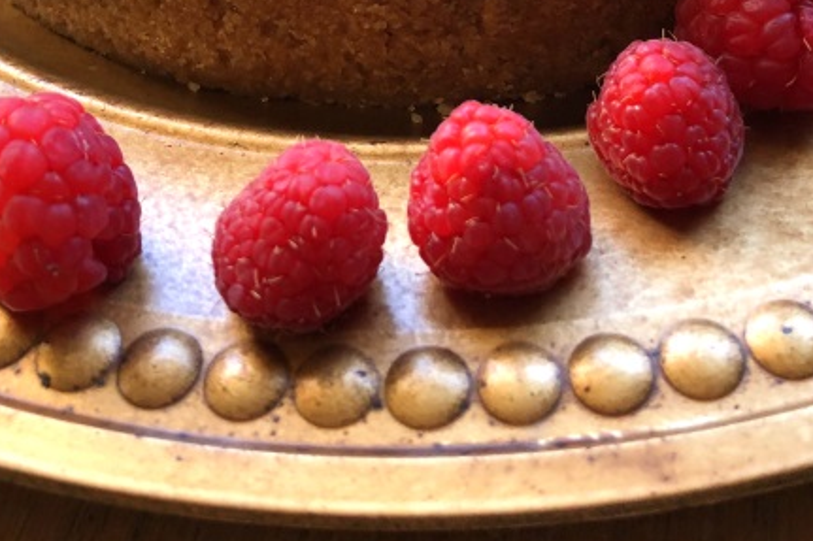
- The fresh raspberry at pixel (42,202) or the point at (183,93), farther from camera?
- The point at (183,93).
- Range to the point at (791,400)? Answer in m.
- 0.242 m.
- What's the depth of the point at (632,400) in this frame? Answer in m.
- 0.243 m.
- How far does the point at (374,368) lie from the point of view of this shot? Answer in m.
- 0.249 m.
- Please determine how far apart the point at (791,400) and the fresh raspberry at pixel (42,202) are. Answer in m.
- 0.082 m.
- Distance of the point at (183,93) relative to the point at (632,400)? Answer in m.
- 0.088 m.
